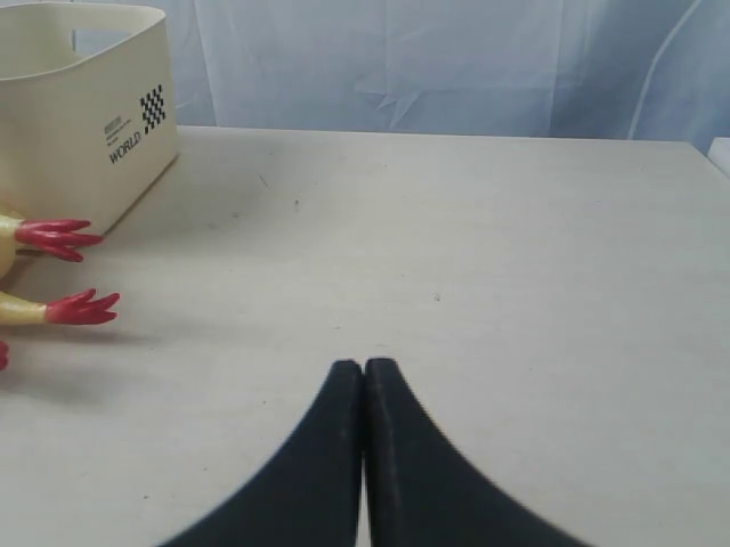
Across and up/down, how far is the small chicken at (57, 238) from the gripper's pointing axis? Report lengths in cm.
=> Move the gripper 18.1 centimetres left and 3.9 centimetres down.
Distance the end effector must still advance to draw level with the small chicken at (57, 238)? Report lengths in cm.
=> 22.1 centimetres along the approach axis.
